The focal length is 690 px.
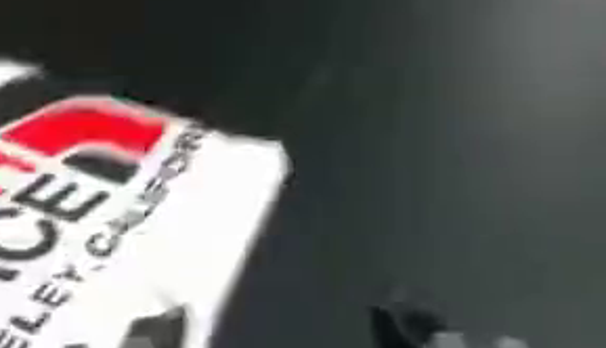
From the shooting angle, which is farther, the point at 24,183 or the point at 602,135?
the point at 602,135

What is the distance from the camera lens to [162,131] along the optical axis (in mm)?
322

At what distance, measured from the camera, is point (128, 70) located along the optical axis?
40.8cm

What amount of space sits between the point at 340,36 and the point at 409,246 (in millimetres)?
184

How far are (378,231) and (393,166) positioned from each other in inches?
1.82

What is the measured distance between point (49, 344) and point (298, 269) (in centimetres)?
10.4

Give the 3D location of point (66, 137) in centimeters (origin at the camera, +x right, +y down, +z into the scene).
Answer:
(-11.2, -1.7, 31.4)

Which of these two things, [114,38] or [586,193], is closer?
[586,193]

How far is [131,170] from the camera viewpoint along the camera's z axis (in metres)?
0.299

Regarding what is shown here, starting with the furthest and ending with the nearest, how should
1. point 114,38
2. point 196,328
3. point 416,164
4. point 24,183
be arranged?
point 114,38 → point 416,164 → point 24,183 → point 196,328

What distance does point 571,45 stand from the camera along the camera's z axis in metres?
0.425

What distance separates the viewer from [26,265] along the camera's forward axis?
253 mm

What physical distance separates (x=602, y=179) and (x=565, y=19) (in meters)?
0.158

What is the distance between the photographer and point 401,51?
0.421 meters

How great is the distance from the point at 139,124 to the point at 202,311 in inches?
4.54

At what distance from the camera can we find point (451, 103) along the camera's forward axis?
1.239 feet

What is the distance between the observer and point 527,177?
331mm

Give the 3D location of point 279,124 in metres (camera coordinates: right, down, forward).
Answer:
(-0.013, -0.026, 0.365)

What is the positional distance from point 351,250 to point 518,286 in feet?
0.224

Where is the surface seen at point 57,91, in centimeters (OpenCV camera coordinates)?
(-13.0, -4.4, 35.1)

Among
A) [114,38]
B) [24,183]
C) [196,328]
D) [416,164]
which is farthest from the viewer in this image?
[114,38]

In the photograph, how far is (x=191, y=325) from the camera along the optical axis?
0.795ft

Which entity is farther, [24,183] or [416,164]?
[416,164]
